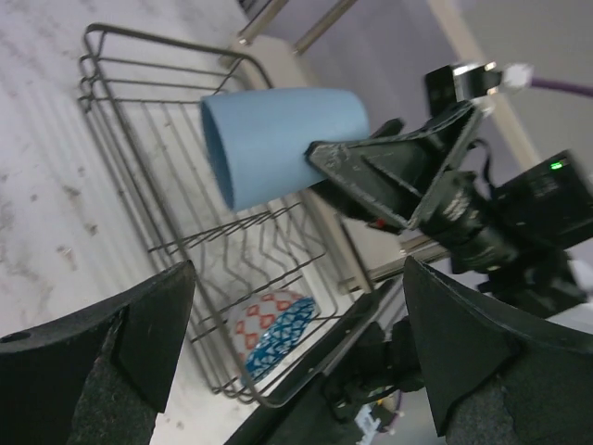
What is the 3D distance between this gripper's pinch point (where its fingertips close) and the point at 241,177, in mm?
85

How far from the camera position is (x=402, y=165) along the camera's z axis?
9.70 inches

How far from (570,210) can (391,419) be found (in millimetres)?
460

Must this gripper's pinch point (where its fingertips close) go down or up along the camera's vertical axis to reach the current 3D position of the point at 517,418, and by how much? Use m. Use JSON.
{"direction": "down", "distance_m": 0.020}

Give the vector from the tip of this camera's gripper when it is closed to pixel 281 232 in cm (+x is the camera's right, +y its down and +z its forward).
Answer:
(-3.1, -0.5, 43.5)

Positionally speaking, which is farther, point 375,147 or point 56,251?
point 56,251

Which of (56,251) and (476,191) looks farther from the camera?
(56,251)

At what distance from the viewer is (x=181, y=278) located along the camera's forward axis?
0.133 m

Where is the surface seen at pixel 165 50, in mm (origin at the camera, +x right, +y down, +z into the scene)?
(-215, -272, 566)

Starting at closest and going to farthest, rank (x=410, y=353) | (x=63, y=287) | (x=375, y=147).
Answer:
(x=375, y=147) → (x=63, y=287) → (x=410, y=353)

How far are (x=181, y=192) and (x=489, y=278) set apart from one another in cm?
37.4

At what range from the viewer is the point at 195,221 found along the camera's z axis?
47.7 cm

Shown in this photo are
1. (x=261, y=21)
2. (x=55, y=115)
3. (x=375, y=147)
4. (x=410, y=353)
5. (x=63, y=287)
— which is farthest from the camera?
(x=261, y=21)

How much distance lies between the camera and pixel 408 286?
0.142 meters

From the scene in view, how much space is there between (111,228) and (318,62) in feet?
1.897

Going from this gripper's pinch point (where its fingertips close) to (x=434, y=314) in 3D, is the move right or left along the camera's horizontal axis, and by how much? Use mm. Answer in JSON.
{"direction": "right", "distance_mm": 44}

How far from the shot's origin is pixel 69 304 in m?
0.336

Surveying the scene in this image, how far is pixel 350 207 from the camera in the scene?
0.308 metres

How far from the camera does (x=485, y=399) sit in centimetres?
8.3

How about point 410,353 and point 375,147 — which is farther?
point 410,353

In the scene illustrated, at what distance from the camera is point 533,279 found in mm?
305

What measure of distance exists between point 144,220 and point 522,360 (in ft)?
1.391

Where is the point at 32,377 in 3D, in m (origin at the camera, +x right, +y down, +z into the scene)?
(-0.046, 0.026, 0.061)

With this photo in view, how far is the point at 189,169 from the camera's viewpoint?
19.86 inches

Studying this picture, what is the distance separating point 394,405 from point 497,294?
0.360 meters

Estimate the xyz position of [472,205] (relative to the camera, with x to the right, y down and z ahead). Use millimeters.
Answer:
(133, -14, 282)

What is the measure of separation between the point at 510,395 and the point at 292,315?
0.335m
